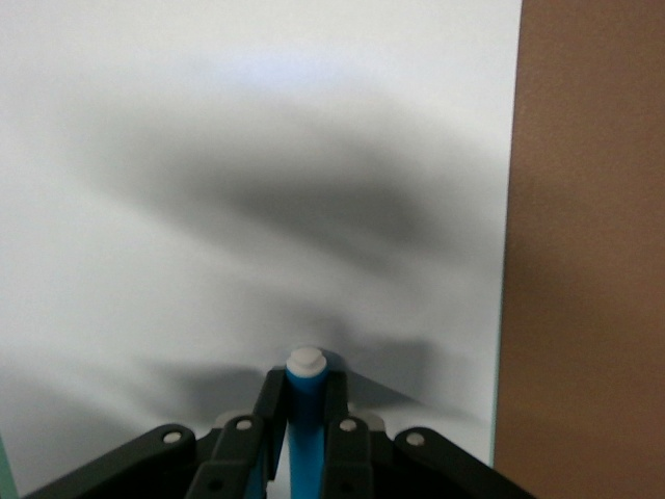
distance from the blue marker @ (303, 411) to the spot at (410, 182): 91 millimeters
distance from the spot at (402, 263) to the spot at (195, 258): 77 millimeters
distance from the spot at (245, 180) to the spot at (389, 153): 51 millimeters
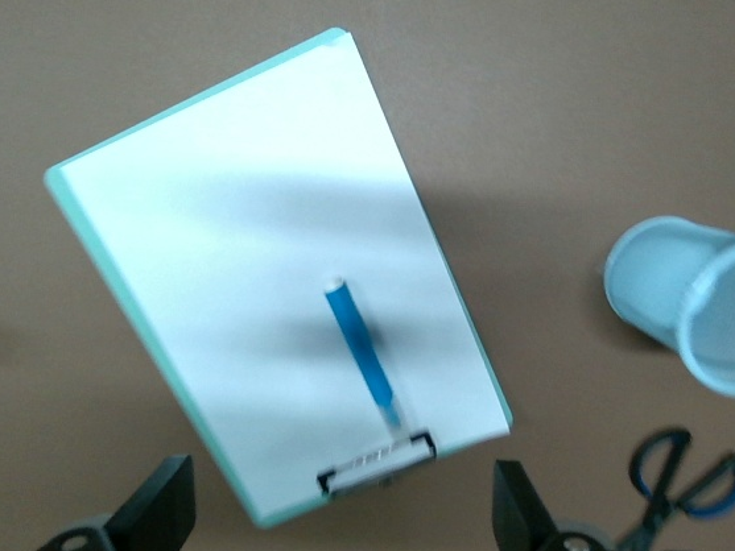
distance from the spot at (624, 202) to the marker @ (359, 346): 211 millimeters
distance from the spot at (29, 550) to the spot at (168, 417): 173 millimeters
distance from the spot at (339, 397) to the spot at (223, 396): 87 millimeters
